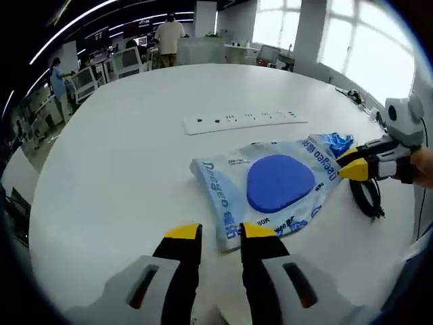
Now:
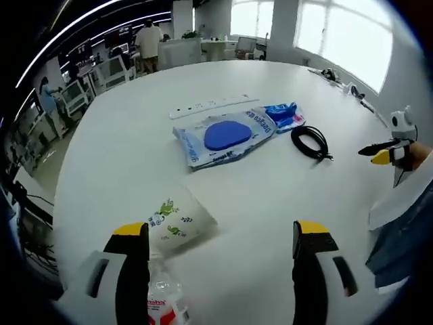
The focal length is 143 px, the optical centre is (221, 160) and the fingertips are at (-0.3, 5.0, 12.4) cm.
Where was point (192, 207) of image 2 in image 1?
out of view
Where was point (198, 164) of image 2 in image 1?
[238, 244]
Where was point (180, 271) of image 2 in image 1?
out of view
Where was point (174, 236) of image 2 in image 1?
out of view
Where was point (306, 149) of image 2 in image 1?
[366, 205]
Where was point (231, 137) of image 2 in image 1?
[291, 189]
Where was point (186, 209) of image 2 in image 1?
out of view
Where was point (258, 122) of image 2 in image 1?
[320, 161]
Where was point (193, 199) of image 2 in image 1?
out of view
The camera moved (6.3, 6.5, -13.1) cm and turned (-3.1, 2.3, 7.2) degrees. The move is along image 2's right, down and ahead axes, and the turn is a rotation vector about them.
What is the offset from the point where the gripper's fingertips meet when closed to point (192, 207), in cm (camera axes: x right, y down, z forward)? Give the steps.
In image 1: out of view, so can't triangulate
Depth ≈ 15.5 cm
Right of the camera ≈ -3.3 cm
Down from the camera ≈ 5.3 cm
From the fingertips = (right, down, depth) - fingertips = (-3.3, 5.3, 15.5) - (-0.3, 5.0, 12.4) = (-3.0, 0.3, 3.1) cm
If I closed now, would that point be between the fingertips? no
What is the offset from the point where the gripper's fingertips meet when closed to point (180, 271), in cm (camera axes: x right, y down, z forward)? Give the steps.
In image 1: out of view, so can't triangulate
Depth ≈ 15.3 cm
Right of the camera ≈ -5.9 cm
Down from the camera ≈ 15.7 cm
From the fingertips = (right, down, depth) - fingertips = (-5.9, 15.7, 15.3) - (-0.3, 5.0, 12.4) = (-5.6, 10.7, 2.9) cm
If I closed now, would that point be between the fingertips? no
